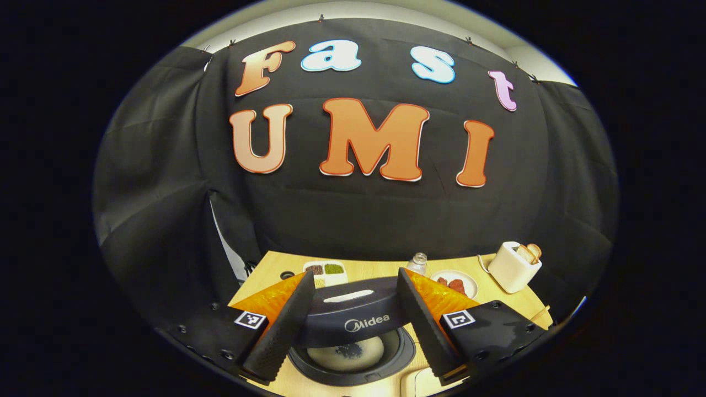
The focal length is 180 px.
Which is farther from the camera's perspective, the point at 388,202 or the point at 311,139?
the point at 388,202

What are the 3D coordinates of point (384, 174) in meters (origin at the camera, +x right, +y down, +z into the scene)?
(0.110, -0.110, 0.624)

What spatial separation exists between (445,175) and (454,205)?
0.154m

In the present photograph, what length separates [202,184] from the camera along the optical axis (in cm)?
64.0

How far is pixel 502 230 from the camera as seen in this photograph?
690 mm

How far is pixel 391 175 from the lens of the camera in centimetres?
62.4

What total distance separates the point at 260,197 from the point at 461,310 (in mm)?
813

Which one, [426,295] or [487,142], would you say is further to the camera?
[487,142]

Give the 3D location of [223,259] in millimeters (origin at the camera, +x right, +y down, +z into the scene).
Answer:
(-799, 409, 808)

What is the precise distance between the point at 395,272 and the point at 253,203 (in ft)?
2.384

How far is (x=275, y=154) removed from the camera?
24.44 inches

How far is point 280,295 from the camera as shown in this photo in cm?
10.0

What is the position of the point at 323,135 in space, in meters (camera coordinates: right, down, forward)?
(-0.108, -0.263, 0.579)

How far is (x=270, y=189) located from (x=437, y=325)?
2.483 ft

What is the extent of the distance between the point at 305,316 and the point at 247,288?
57.1 cm

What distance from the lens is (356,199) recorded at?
66.9cm

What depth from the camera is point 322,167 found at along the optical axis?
627 millimetres

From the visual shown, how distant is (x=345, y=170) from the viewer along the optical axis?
2.053 ft

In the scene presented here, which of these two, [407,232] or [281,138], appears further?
[407,232]

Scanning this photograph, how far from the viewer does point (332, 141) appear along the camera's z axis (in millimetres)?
585

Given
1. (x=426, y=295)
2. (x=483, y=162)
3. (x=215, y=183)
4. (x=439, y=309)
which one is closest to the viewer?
(x=439, y=309)

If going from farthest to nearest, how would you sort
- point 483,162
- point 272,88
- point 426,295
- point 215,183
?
point 215,183 → point 483,162 → point 272,88 → point 426,295

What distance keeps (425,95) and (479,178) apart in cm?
44.2
